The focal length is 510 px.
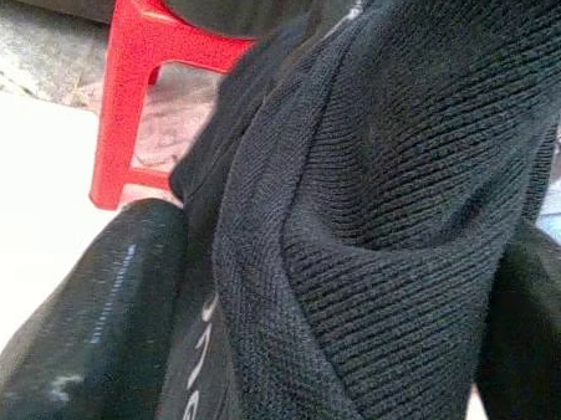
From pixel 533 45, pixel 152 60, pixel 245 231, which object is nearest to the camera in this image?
pixel 533 45

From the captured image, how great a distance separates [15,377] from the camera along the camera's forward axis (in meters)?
0.056

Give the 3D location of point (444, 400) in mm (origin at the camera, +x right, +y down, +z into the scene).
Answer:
(22, 25, 67)

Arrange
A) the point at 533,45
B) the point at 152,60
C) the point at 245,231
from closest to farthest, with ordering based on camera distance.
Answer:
the point at 533,45 < the point at 245,231 < the point at 152,60

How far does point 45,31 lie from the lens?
3.555 feet

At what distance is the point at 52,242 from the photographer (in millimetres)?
864

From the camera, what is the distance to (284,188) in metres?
0.082

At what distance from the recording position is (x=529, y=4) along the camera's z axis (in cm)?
6.0

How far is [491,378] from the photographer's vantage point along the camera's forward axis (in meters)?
0.079

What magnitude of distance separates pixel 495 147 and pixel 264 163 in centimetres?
3.7

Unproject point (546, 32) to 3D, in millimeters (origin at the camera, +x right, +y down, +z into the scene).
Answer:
(33, -22, 61)

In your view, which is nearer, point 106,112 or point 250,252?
point 250,252

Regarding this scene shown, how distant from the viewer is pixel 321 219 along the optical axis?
7.8 cm

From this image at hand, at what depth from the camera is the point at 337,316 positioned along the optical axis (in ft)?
0.220

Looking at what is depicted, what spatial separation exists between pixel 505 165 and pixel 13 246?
36.02 inches

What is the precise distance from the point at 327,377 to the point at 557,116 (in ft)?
0.153

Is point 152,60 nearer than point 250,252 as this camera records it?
No

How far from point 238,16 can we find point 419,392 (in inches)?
23.78

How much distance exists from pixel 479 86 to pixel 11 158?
1.002 meters

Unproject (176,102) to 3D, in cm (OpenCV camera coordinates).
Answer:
(-23.1, -23.8, 110.0)

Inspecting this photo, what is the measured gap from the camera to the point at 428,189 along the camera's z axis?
0.224 feet
